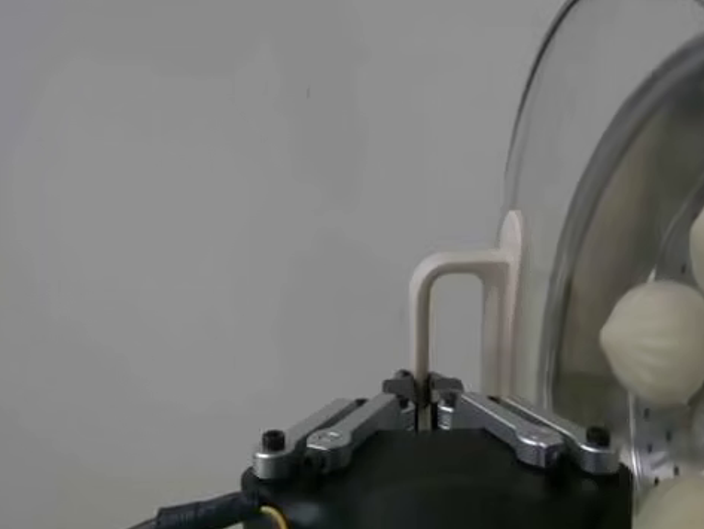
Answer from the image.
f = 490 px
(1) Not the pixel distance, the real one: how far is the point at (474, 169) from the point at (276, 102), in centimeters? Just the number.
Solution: 22.5
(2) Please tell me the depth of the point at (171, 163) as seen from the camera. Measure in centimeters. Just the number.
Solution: 55.6
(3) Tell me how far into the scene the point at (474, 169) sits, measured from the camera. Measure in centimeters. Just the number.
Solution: 52.2
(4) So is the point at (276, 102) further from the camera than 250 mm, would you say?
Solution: Yes.
